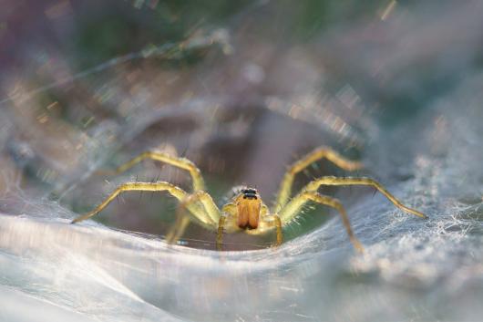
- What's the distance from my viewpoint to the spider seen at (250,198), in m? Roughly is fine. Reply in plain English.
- The z-distance from the camera to the spider seen at (250,198) is 0.07 meters.
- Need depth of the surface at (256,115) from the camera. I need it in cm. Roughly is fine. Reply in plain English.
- Looking through the camera, the surface at (256,115) is about 8 centimeters away.
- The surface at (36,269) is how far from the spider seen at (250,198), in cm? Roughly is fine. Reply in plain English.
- A string stretched from the spider seen at (250,198) to the surface at (36,269) would measure 2 centimeters.
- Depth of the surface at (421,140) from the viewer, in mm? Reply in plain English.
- The surface at (421,140) appears at a camera distance of 85 millimeters.
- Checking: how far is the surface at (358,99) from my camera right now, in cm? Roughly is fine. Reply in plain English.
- The camera sees the surface at (358,99) at a depth of 9 centimeters.
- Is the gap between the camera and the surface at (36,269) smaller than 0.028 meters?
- No.
